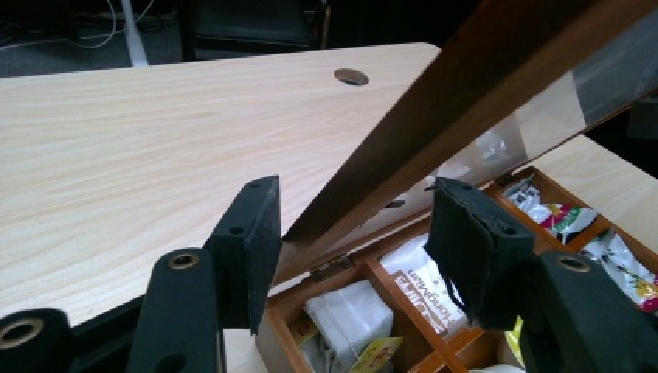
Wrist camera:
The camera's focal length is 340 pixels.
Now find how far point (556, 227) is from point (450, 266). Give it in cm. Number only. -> 21.0
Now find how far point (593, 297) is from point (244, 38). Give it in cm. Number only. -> 112.0
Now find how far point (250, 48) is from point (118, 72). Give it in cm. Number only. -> 75.5
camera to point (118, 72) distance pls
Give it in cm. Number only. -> 36.5
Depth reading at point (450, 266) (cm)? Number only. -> 8.6
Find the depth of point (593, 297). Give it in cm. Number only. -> 5.7
